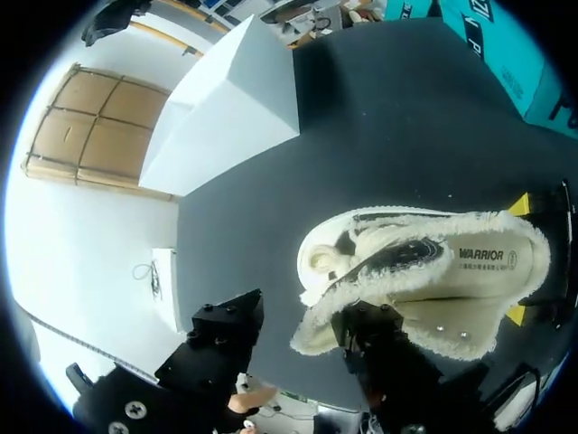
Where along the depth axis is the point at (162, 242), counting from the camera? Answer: Maybe 1.059 m.
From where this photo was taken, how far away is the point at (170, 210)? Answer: The camera is 1.117 m from the point at (170, 210).
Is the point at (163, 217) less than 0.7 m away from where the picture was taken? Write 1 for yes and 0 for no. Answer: 0
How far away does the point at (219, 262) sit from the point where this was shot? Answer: It's roughly 0.328 m from the lens.
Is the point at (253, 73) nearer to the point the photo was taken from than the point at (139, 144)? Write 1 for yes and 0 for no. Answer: 1
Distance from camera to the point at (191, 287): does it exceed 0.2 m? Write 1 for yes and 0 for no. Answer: 1
